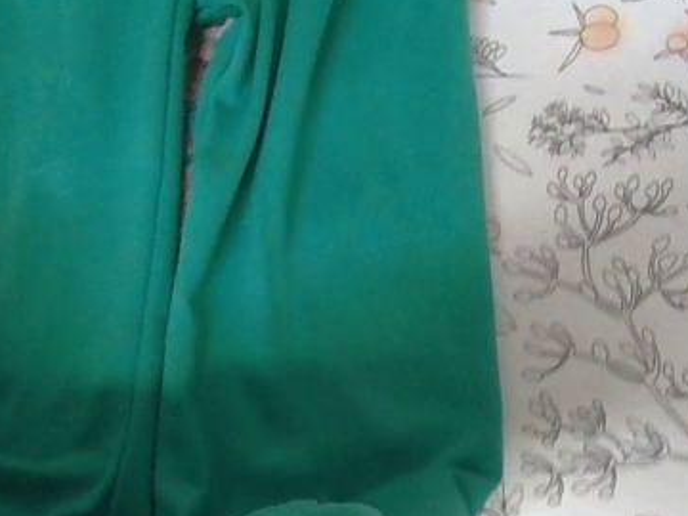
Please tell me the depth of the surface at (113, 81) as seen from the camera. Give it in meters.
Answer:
0.244 m
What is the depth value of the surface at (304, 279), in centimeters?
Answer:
22.1 cm
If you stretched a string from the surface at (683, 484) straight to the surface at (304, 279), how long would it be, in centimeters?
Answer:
11.9 cm
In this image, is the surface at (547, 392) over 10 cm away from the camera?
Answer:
Yes
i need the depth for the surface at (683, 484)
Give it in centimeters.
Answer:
19.8 cm
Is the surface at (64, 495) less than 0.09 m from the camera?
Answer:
No
